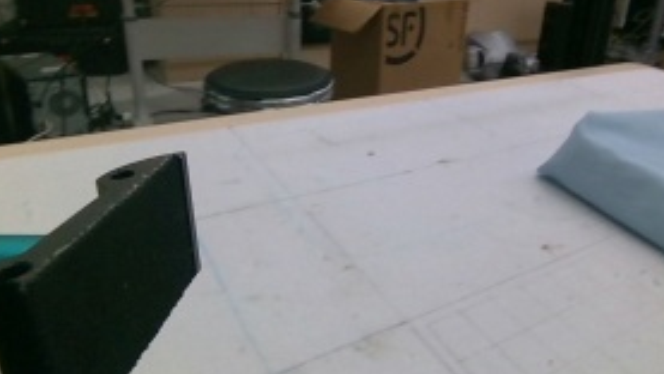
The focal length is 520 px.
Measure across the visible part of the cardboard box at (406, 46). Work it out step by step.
Actual span ≈ 56.1 cm
Opposite edges: (332, 46), (463, 46)
Span in the image = 463 − 332 = 131 px
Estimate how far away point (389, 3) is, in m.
1.87
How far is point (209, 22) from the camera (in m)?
1.94
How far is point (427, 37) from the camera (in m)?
2.04
